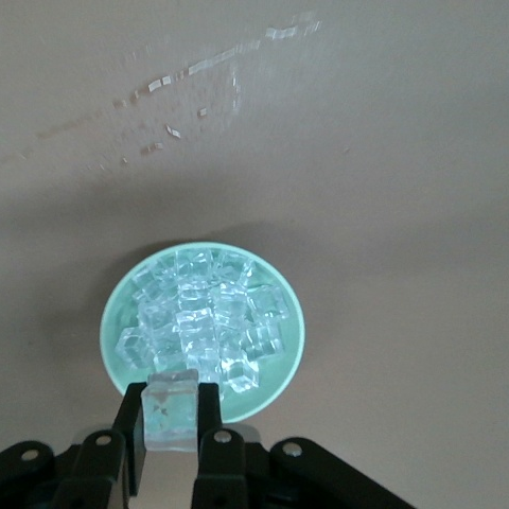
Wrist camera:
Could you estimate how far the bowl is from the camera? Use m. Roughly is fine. 0.28 meters.
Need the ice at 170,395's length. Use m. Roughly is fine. 0.03 meters.
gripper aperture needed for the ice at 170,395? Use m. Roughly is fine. 0.02 meters.
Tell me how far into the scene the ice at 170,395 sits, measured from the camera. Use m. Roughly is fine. 0.14 meters.
